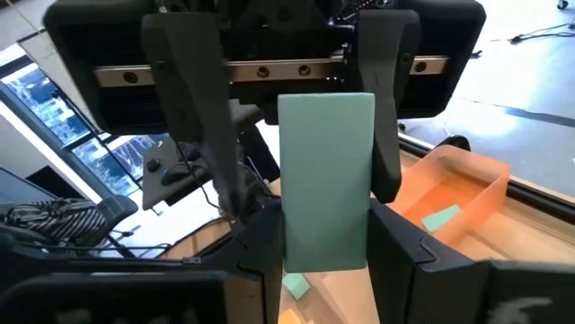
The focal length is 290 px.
Question: Quick one: how much further out is point (67, 173) than point (332, 243)? [mm] Number only.
Answer: 2984

Question: Where along the depth axis is point (92, 97), counting from the camera? [mm] Number only.
Answer: 129

Question: Next: the teal block at (325, 181) or point (503, 97), which is closer to the camera?
Answer: teal block at (325, 181)

Question: Please determine how far apart the teal block at (325, 181) and point (308, 17) are. [mm] Number only.
Answer: 84

Question: How far from the camera would you say point (308, 17) is? [mm] Number only.
Answer: 135

